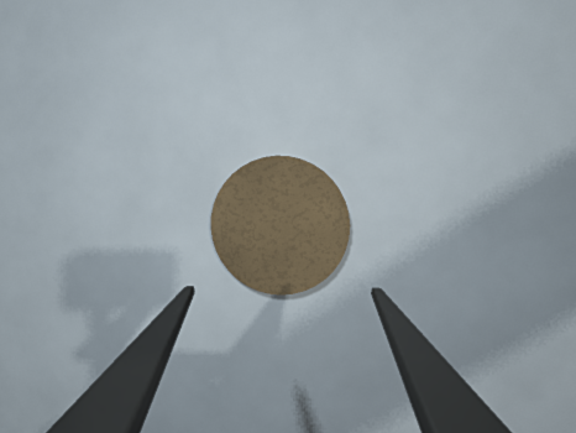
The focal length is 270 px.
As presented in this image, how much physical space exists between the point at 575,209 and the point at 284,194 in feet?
0.600

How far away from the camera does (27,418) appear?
223 mm

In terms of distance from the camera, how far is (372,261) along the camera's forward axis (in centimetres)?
18.3

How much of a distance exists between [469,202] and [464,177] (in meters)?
0.016

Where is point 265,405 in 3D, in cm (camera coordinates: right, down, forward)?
(-1.7, 14.1, 20.2)

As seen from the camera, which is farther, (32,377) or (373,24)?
(32,377)

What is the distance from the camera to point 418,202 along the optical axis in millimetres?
177

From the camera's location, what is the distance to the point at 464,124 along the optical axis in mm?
169

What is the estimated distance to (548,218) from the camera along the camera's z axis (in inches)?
6.70

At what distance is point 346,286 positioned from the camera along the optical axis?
0.613ft

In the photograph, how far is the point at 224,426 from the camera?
206 mm

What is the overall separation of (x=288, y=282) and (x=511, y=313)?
148mm

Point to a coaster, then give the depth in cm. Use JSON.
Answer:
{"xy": [279, 225], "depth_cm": 18.3}

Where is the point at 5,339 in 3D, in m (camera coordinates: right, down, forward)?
(-0.231, 0.100, 0.218)

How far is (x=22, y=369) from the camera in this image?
0.719 ft

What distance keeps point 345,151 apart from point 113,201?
17.2 cm

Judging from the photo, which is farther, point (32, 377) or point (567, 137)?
point (32, 377)
